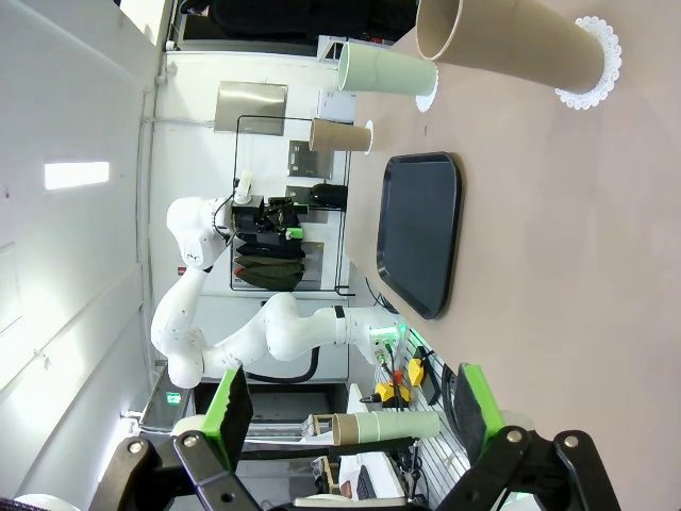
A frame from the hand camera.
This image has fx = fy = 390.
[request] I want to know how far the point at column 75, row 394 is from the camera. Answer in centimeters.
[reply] That's 215.9cm.
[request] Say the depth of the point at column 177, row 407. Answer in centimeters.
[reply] Roughly 374.9cm.
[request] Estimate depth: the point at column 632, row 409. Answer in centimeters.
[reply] 22.8cm or so.
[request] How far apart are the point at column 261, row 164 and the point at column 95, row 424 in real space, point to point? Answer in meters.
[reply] Approximately 2.975m.
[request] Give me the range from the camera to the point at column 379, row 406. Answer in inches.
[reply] I'd say 42.2in.
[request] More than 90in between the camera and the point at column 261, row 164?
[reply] Yes.
